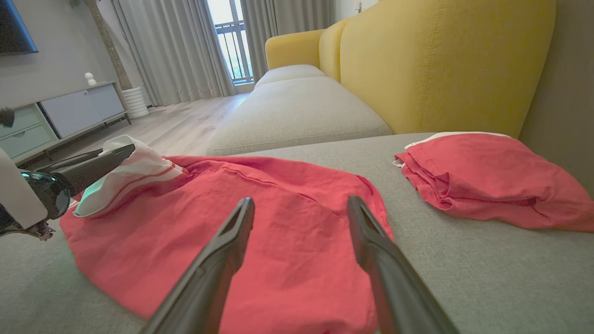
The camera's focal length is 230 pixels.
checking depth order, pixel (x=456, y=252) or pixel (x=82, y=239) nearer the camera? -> pixel (x=456, y=252)
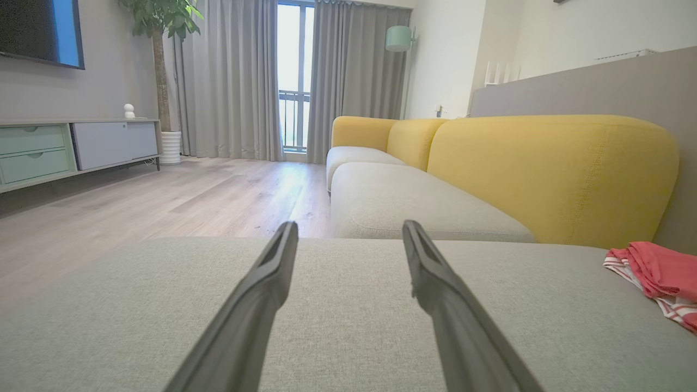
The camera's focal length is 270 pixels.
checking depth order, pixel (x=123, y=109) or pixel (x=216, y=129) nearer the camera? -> pixel (x=123, y=109)
